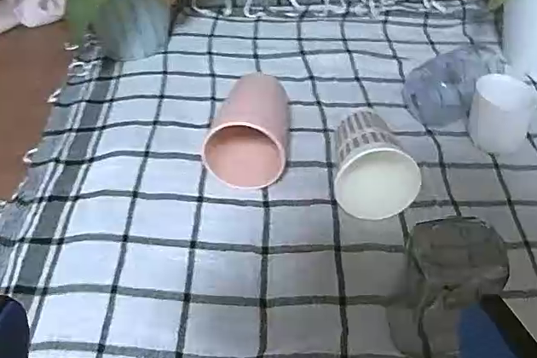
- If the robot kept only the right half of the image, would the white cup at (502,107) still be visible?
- yes
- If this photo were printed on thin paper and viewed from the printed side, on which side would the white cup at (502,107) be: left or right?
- right
